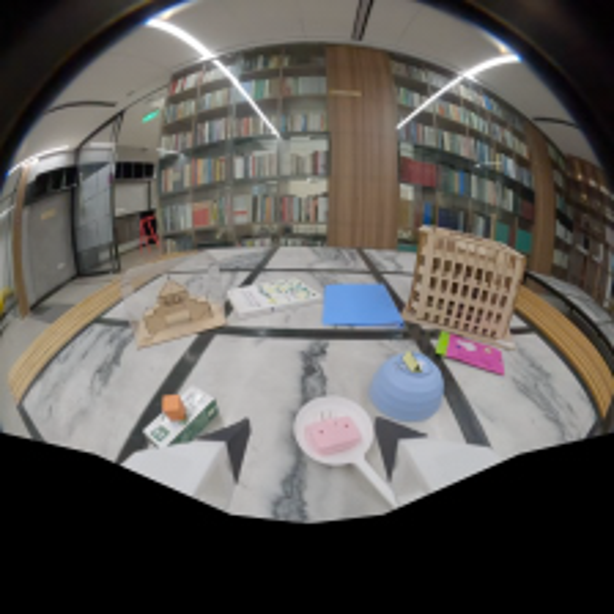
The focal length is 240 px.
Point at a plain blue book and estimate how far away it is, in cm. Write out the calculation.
Pixel: (363, 305)
Opposite edges: (324, 304), (393, 304)
Size in pixels = 393 - 324 = 69 px
Physical size ≈ 22.9 cm
Depth = focal length * physical size / size in pixels = 240 * 22.9 / 69 = 79.7 cm
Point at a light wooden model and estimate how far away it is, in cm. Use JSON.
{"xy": [179, 313], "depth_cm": 63.2}
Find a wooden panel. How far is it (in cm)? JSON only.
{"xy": [360, 143], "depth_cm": 189.0}
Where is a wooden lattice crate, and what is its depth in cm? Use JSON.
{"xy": [467, 283], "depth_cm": 55.3}
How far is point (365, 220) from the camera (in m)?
2.237
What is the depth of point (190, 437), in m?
0.298
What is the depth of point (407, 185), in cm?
205.7
